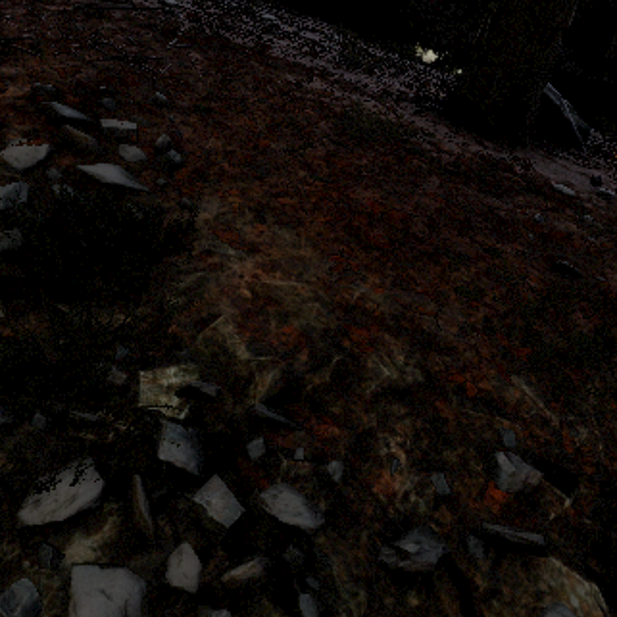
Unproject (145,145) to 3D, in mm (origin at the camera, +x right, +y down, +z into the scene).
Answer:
(-648, -650, 2383)

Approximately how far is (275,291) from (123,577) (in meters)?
0.96

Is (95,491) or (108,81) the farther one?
(108,81)

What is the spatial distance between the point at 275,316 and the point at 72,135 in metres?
1.10

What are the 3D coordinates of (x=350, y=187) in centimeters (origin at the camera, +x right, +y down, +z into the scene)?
(17, -51, 253)

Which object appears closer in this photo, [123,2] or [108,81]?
[108,81]

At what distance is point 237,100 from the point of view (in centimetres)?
296

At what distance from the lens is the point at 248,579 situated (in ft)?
3.98

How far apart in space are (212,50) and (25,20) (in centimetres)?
102

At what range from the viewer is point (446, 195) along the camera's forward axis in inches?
108

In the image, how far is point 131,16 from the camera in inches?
143

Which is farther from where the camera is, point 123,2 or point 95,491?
point 123,2

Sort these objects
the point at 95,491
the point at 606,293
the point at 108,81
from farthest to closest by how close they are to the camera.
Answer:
the point at 108,81 > the point at 606,293 > the point at 95,491

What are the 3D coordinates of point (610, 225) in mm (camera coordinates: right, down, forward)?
(1447, -405, 2992)

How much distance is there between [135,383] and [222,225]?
76 cm

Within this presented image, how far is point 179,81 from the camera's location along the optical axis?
2.92 m

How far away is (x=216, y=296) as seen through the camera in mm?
1820

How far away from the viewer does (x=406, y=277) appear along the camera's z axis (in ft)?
6.86

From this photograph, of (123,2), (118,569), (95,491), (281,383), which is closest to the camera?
(118,569)

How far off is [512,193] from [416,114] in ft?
3.48

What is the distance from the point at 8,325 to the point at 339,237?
1167mm

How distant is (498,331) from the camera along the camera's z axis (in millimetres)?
2028

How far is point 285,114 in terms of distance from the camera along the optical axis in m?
2.90
